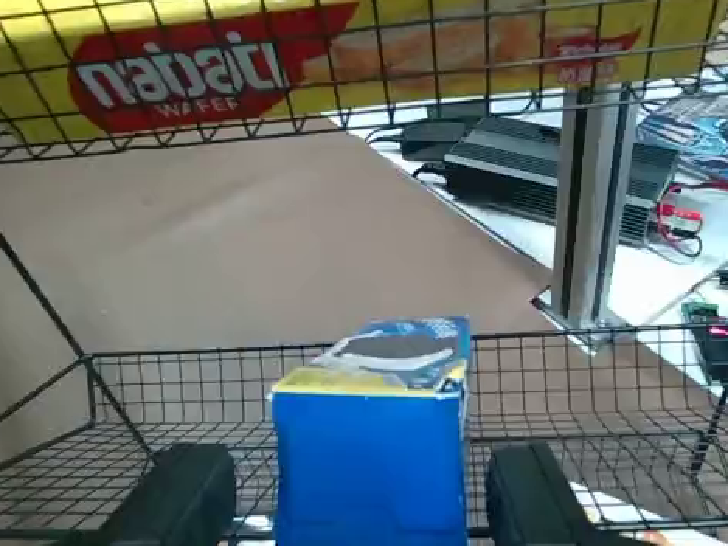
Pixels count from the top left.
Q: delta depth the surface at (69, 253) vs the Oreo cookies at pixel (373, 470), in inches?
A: Approx. 23.6 in.
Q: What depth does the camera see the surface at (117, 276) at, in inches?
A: Approx. 28.3 in.
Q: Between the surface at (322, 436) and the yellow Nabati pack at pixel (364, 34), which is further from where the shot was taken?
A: The surface at (322, 436).
